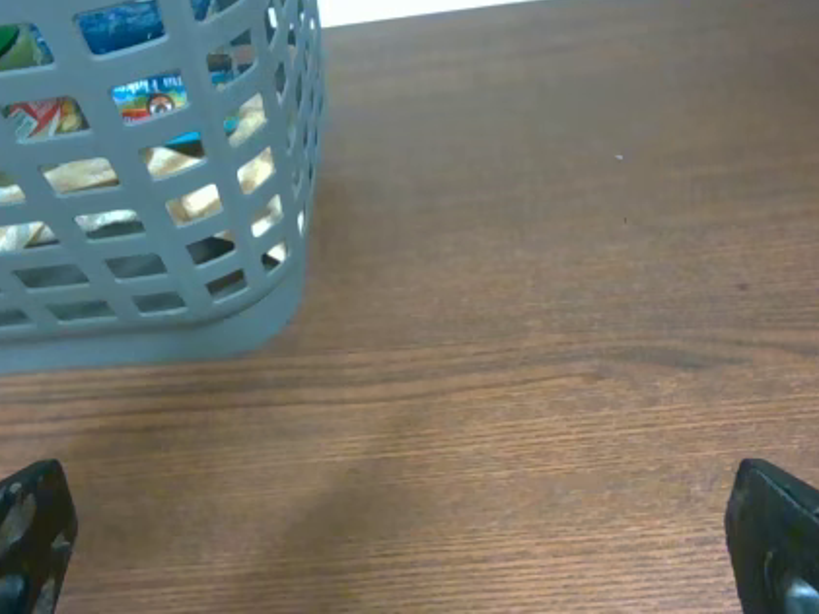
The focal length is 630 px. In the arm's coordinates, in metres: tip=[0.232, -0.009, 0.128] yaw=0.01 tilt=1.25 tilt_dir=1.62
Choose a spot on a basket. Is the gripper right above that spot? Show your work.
Basket: at (57, 80)
Going straight down, the gripper lands: below the picture
Error right in the picture ≈ -0.100 m
Error up in the picture ≈ 0.121 m
Picture right, in the arm's axes = (cos(yaw), sin(yaw)) = (cos(0.01), sin(0.01)) = (1.000, 0.010)
Picture up, in the arm's axes = (-sin(yaw), cos(yaw)) = (-0.010, 1.000)
Move = error right · picture right + error up · picture up = -0.100 · (1.000, 0.010) + 0.121 · (-0.010, 1.000) = (-0.101, 0.120) m
Goal = tip + move = (0.232, -0.009) + (-0.101, 0.120) = (0.131, 0.111) m
Distance to move = √((-0.101)² + 0.120²) = 0.157 m
Lined up (within 0.02 m)? 0.157 ≥ 0.02, so no
